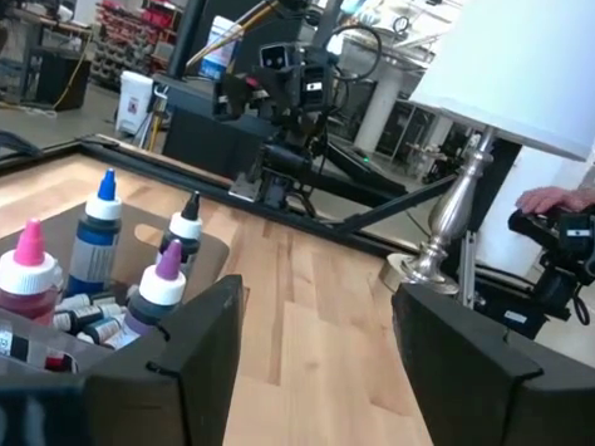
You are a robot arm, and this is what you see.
Input: By how much, and which way, is the white cap @ [14, 274] off to the side of the gripper? [cm] Use signs: + is left.
Output: +14.5
Input: How far in front of the tool tip does the white cap @ [14, 274] sit along the tool axis, ignoring sideways offset? [cm]
Output: 8.3
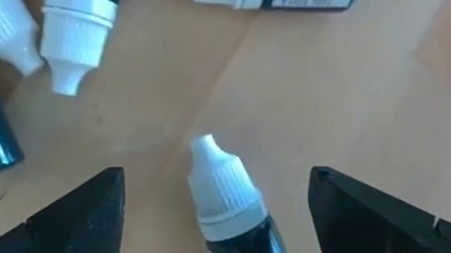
Input: By how much, and which way, is the white-capped dropper bottle @ [243, 236] off to the side of the gripper? [cm] Positive means left.
Output: -0.3
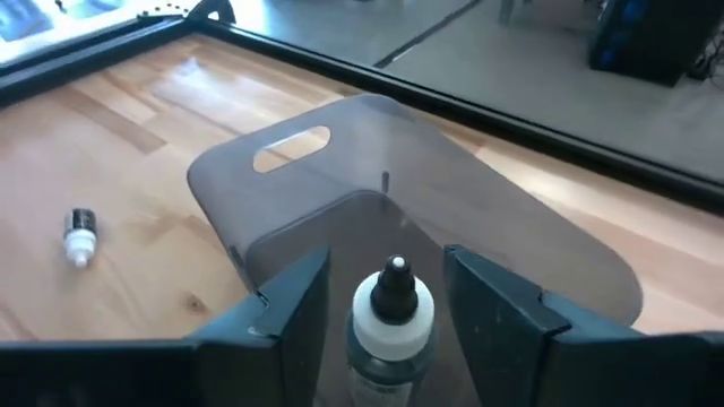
Input: By how much, and which way, is the tiny bottle @ [79, 236] off to the side of the gripper? [cm] Count left as positive.
Output: +20.6
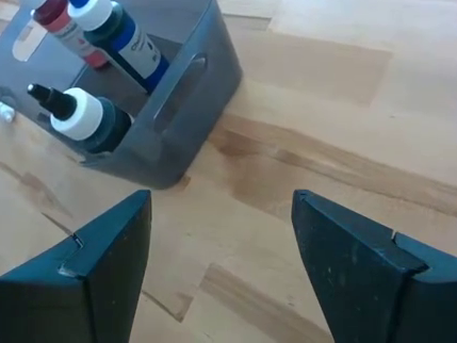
Input: By how much, and which way, is the white cap @ [78, 128] off to the side of the gripper? [cm] Count left as positive.
Output: +7.7
